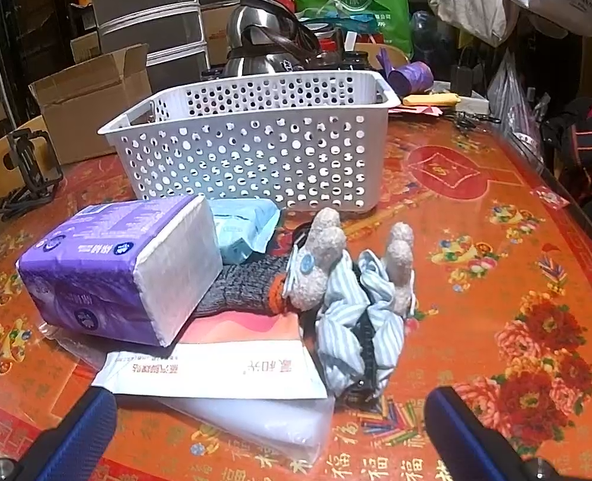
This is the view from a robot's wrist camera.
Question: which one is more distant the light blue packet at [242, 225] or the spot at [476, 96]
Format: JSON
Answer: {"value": "spot at [476, 96]"}

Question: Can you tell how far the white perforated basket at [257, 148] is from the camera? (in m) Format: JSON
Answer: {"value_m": 0.325}

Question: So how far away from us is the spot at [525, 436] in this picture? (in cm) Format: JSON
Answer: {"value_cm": 17.3}

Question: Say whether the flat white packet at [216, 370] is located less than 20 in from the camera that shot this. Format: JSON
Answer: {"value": true}

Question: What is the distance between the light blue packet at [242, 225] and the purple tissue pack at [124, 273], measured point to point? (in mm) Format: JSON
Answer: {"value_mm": 124}

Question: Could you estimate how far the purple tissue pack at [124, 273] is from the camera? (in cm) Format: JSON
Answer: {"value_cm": 18.1}

